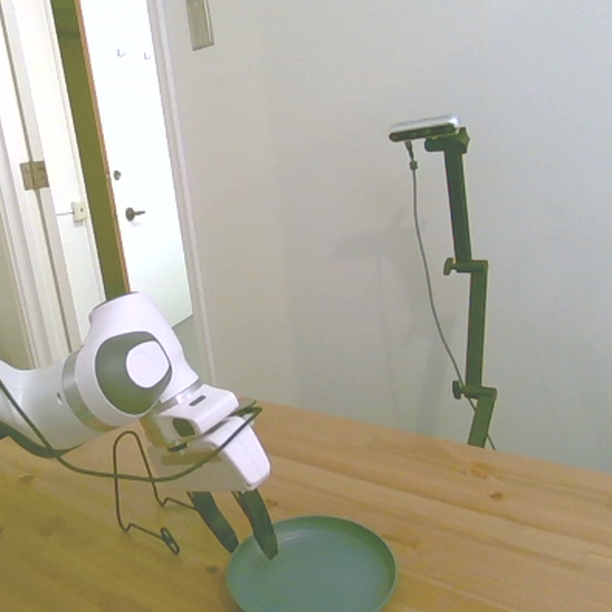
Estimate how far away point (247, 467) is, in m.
0.652
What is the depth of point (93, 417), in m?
0.614
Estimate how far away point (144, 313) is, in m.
0.695
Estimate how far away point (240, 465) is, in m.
0.648
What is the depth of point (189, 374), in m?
0.713
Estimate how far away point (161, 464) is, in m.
0.783
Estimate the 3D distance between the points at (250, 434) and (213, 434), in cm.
4.2
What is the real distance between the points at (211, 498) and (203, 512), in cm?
2.0
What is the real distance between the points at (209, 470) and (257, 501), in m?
0.065
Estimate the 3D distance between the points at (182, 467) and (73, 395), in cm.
19.9
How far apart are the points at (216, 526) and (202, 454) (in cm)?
12.5
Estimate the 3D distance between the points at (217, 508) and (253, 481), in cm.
14.8
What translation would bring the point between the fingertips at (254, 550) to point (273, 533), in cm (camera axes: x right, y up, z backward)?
2.0, 3.5, 3.9
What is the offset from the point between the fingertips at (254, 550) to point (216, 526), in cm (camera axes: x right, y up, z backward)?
-4.8, 2.2, -2.4
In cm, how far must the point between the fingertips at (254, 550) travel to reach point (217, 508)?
6.9
